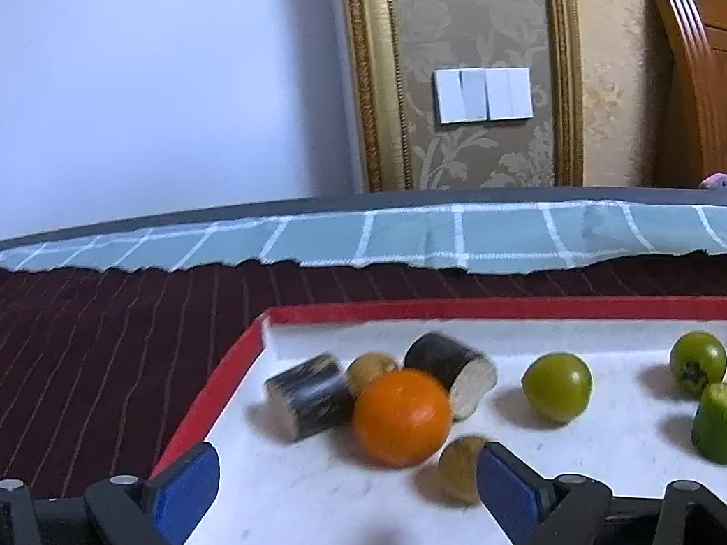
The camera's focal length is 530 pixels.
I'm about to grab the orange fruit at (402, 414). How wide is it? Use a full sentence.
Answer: From the image, the width of the orange fruit at (402, 414) is estimated at 1.7 inches.
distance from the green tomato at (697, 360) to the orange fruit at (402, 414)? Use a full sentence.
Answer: The distance from the green tomato at (697, 360) to the orange fruit at (402, 414) is 6.2 inches.
